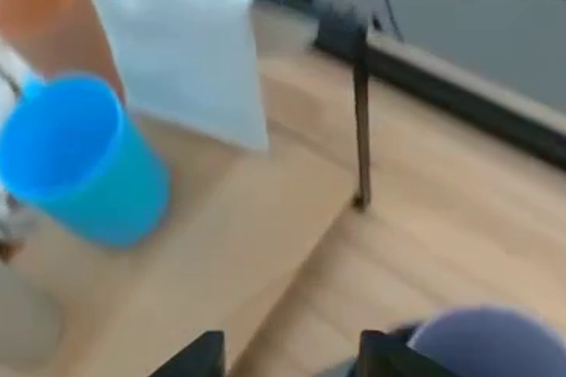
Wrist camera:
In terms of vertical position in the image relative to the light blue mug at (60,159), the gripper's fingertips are further down.
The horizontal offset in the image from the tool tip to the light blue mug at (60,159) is 14.1 centimeters left.
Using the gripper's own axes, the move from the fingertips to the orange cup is 15.2 centimeters left, 9.0 centimeters up and 30.5 centimeters forward.
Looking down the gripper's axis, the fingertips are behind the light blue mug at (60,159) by 25.0 centimeters.
